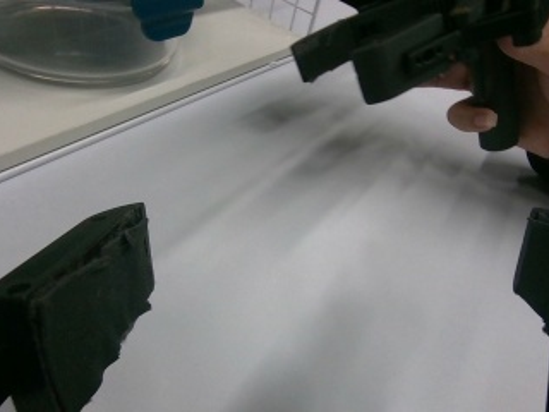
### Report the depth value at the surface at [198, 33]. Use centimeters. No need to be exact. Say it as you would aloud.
Thirty-one centimetres.

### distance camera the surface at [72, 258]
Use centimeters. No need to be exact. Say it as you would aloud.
Six centimetres.

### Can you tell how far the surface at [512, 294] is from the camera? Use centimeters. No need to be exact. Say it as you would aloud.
Twenty-one centimetres.

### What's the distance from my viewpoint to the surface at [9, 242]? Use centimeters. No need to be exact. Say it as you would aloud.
Seventeen centimetres.

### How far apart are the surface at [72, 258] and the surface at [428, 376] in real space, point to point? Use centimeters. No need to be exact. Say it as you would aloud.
Sixteen centimetres.

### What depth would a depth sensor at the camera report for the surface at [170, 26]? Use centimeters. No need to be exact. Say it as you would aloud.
Twenty-one centimetres.

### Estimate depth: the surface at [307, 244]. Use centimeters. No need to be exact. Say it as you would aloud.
Twenty-one centimetres.

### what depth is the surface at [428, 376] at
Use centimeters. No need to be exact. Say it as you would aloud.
Seventeen centimetres.

